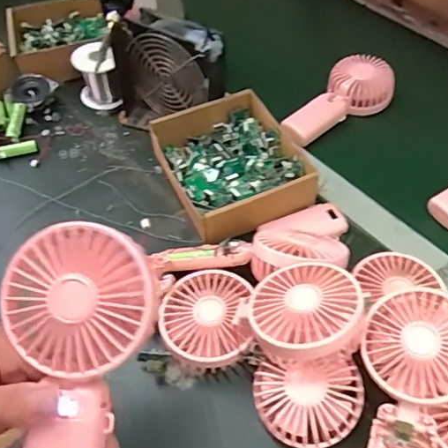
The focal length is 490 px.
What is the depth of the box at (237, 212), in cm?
57.2
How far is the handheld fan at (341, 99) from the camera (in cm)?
67.5
